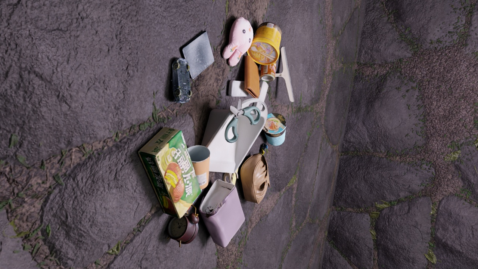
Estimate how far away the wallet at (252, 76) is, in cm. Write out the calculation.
Edge pixels: (252, 58), (252, 96)
Actual size ~ 13.7 cm
Size in the image = 96 - 58 = 38 px
Focal length ~ 340 px
Distance from the camera = focal length * actual size / size in the image = 340 * 13.7 / 38 = 122.6 cm
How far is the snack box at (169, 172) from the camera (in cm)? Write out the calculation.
Edge pixels: (156, 133), (183, 215)
Actual size ~ 23.7 cm
Size in the image = sqrt((183 - 156)**2 + (215 - 133)**2) = 86 px
Distance from the camera = focal length * actual size / size in the image = 340 * 23.7 / 86 = 93.7 cm
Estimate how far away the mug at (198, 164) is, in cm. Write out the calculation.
Edge pixels: (193, 146), (206, 187)
Actual size ~ 13.0 cm
Size in the image = sqrt((206 - 193)**2 + (187 - 146)**2) = 43 px
Distance from the camera = focal length * actual size / size in the image = 340 * 13.0 / 43 = 102.8 cm
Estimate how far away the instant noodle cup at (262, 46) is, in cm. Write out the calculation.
Edge pixels: (264, 22), (264, 65)
Actual size ~ 15.6 cm
Size in the image = 65 - 22 = 43 px
Distance from the camera = focal length * actual size / size in the image = 340 * 15.6 / 43 = 123.3 cm
